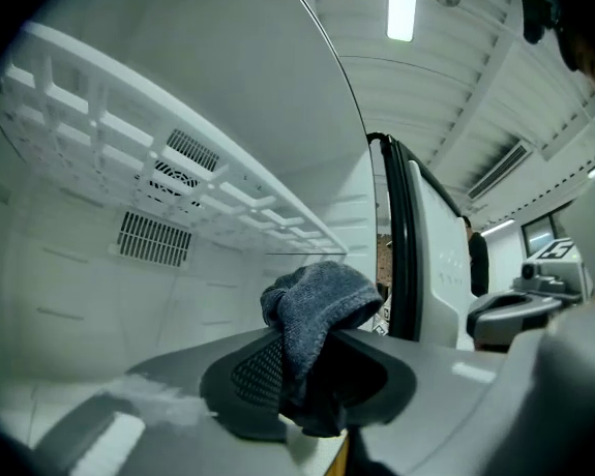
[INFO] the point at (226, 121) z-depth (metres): 0.221
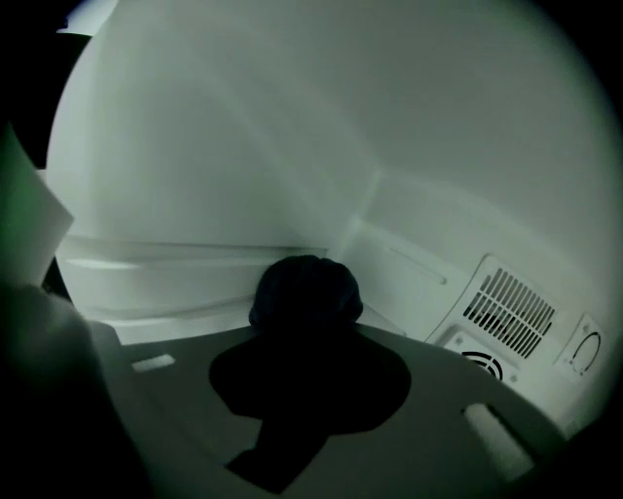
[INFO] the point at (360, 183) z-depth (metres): 0.124
